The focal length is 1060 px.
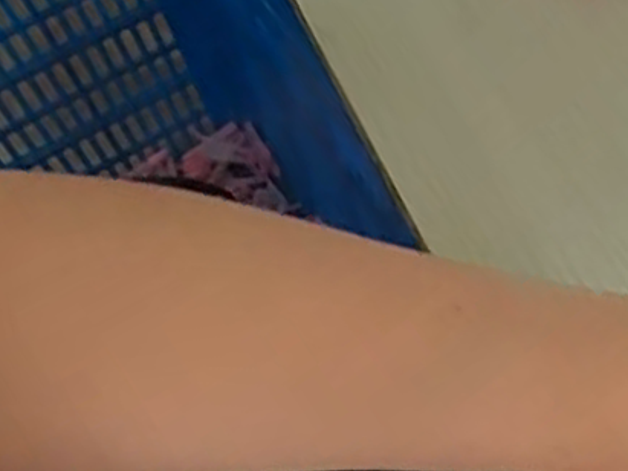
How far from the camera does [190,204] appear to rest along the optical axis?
280 millimetres

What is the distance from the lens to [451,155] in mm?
330

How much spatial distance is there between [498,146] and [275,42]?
0.788m

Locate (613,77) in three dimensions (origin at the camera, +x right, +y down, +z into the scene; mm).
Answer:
(96, -51, 331)

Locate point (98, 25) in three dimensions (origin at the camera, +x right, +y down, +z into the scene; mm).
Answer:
(-198, -197, 1013)

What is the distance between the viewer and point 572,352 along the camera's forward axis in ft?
0.764

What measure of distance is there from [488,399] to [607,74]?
0.142 m

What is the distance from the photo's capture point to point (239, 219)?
274mm

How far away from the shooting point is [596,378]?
0.230 metres

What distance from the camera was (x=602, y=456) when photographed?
9.04 inches

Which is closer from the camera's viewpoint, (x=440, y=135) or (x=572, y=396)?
(x=572, y=396)

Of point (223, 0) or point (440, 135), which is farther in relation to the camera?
point (223, 0)

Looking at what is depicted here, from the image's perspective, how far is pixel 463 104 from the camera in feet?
1.114

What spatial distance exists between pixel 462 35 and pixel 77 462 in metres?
0.180

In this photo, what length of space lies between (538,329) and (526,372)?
0.035 feet

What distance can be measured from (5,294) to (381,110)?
135 mm

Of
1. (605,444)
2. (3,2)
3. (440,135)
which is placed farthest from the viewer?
(3,2)

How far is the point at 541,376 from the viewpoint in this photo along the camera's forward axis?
233mm

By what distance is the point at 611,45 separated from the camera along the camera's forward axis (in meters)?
0.337

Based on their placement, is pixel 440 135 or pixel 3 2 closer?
pixel 440 135

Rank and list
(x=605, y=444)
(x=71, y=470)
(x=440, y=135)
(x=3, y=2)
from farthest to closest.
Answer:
(x=3, y=2), (x=440, y=135), (x=71, y=470), (x=605, y=444)

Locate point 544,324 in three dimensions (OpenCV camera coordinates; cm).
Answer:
(5.3, 2.0, 23.8)

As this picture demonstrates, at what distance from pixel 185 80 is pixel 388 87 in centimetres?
82.6
